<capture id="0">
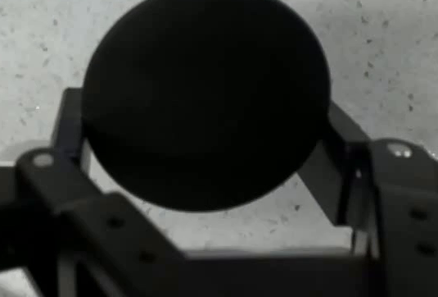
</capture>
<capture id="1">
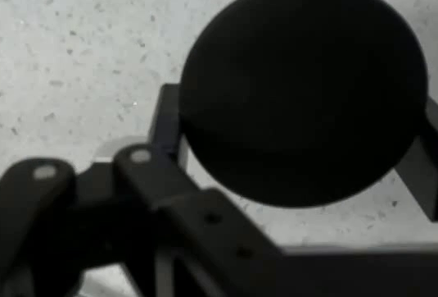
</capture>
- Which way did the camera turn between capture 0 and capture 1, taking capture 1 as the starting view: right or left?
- Right
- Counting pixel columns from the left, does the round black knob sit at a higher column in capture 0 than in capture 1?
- No
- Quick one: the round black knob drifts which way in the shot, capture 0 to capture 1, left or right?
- Right
